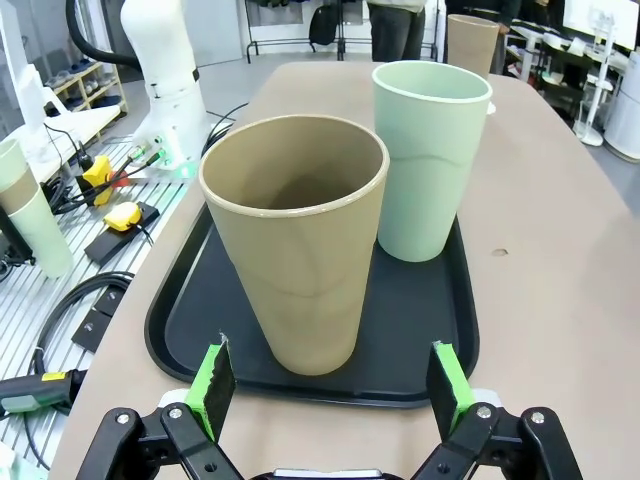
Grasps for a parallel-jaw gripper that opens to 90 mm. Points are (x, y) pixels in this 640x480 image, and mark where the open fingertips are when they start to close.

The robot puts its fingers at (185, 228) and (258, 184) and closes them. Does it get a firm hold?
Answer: No

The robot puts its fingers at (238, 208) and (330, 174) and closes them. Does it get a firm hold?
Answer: No

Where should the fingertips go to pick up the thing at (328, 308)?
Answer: [[203, 243], [396, 232]]

